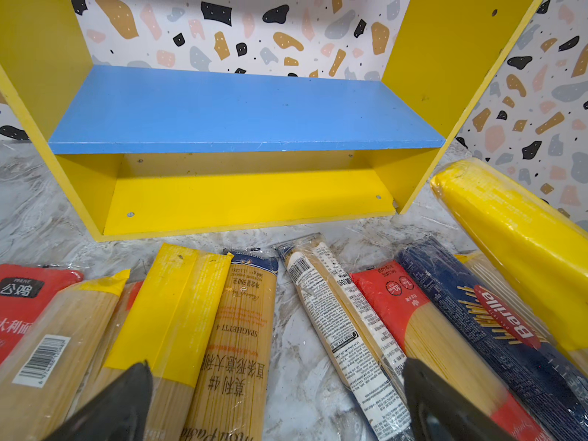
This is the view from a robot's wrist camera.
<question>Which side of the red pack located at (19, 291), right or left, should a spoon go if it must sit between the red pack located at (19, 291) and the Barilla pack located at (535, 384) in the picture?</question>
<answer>right</answer>
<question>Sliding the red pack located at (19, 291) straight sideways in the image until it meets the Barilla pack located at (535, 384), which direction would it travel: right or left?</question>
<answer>right</answer>
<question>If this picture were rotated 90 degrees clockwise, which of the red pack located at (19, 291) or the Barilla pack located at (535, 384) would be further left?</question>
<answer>the Barilla pack</answer>
